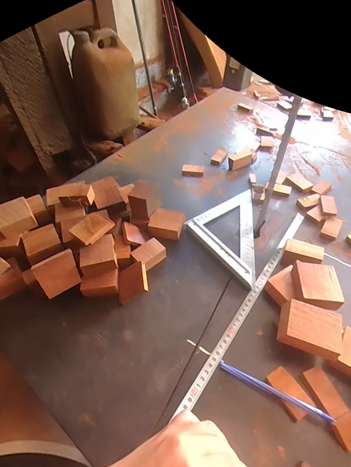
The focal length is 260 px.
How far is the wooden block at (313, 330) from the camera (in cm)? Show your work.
Edges: (279, 319), (342, 339)
Actual size: about 8.8 cm
Size in pixels = sqrt((342 - 279)^2 + (339 - 319)^2) = 66 px
Distance = focal length * actual size / size in pixels = 260 * 8.8 / 66 = 34.7 cm
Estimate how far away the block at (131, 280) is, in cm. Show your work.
Edges: (140, 261), (121, 304)
Actual size: about 7.8 cm
Size in pixels = sqrt((140 - 121)^2 + (304 - 261)^2) = 47 px
Distance = focal length * actual size / size in pixels = 260 * 7.8 / 47 = 43.1 cm
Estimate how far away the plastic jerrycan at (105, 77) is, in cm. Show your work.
Edges: (98, 29), (111, 140)
Actual size: about 35.9 cm
Size in pixels = sqrt((111 - 98)^2 + (140 - 29)^2) = 112 px
Distance = focal length * actual size / size in pixels = 260 * 35.9 / 112 = 83.3 cm
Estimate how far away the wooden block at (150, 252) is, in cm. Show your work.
Edges: (133, 260), (160, 242)
Actual size: about 5.8 cm
Size in pixels = sqrt((160 - 133)^2 + (260 - 242)^2) = 32 px
Distance = focal length * actual size / size in pixels = 260 * 5.8 / 32 = 47.1 cm
